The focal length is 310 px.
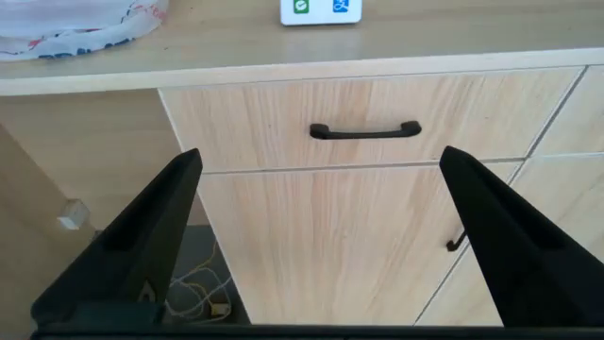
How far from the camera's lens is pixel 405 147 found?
40.2 cm

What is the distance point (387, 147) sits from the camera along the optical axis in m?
0.399

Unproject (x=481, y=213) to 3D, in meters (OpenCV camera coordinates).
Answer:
(0.058, 0.014, 0.097)

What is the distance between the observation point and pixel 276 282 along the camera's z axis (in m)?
0.654

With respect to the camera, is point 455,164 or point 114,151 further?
point 114,151

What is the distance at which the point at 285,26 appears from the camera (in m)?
0.363

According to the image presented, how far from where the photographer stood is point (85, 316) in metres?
0.058

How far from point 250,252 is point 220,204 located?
5.66 inches

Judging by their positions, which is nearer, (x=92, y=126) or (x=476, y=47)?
(x=476, y=47)

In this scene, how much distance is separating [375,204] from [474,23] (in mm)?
278

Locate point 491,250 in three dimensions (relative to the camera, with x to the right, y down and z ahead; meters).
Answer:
(0.057, 0.024, 0.091)

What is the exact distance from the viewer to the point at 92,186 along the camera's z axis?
3.641ft

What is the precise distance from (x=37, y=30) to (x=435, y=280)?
0.770 meters

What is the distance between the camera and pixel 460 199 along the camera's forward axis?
111 millimetres

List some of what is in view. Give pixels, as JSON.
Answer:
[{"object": "scanner", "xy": [321, 11]}]

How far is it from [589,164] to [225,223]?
0.583m

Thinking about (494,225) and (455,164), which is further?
(455,164)

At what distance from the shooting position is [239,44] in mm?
333
